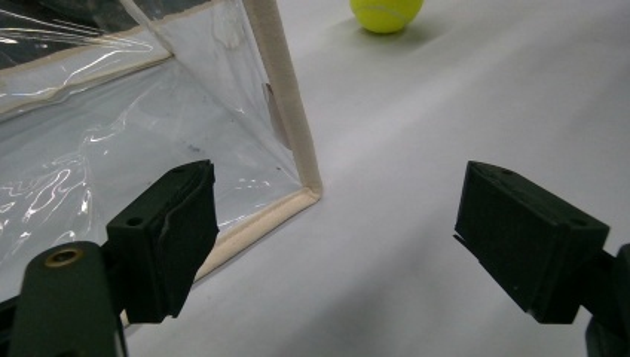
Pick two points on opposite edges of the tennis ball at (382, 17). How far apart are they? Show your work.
True size ≈ 5.0 cm
Opposite edges: (355, 17), (413, 17)
Size in the image = 413 - 355 = 58 px
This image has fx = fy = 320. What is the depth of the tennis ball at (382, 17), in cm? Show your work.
Depth = focal length * true size / size in the image = 320 * 5.0 / 58 = 27.6 cm
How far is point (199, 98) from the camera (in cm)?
25.8
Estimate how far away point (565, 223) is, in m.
0.063
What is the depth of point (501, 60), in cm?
25.5
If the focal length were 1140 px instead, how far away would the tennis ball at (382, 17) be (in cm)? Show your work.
Depth = focal length * true size / size in the image = 1140 * 5.0 / 58 = 98.3 cm
